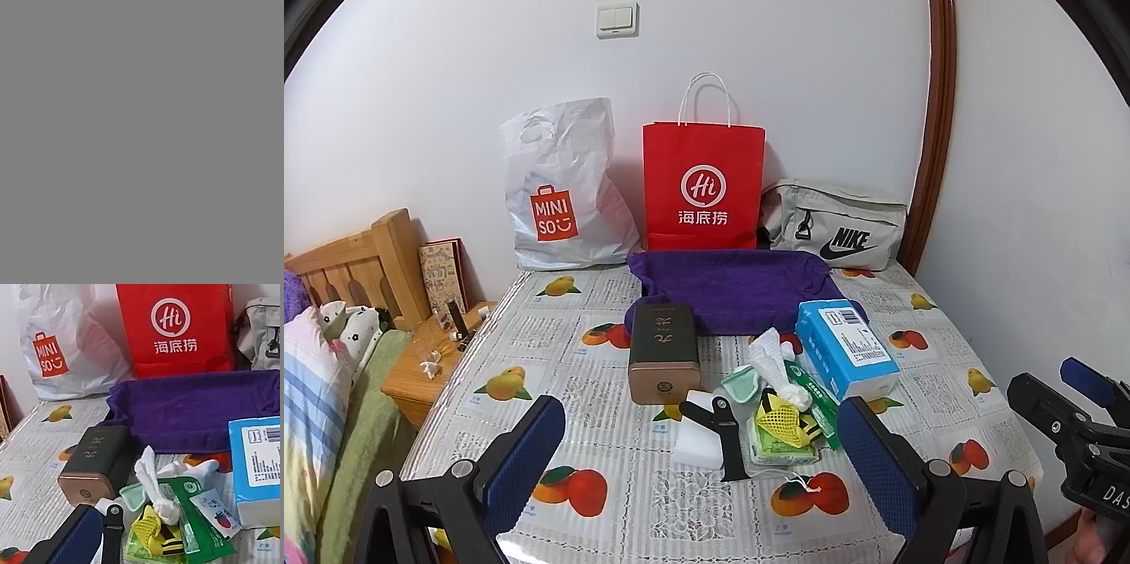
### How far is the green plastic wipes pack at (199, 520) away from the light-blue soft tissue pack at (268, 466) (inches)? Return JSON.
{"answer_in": 4.2}

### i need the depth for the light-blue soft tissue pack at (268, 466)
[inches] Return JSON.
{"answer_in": 13.8}

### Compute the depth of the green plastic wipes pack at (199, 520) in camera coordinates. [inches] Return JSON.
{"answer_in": 13.0}

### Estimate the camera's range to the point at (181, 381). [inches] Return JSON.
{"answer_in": 25.7}

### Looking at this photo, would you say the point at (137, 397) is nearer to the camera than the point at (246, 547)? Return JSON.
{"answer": false}

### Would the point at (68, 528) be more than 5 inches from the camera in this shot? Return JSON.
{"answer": false}

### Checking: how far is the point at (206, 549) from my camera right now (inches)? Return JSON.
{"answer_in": 12.0}

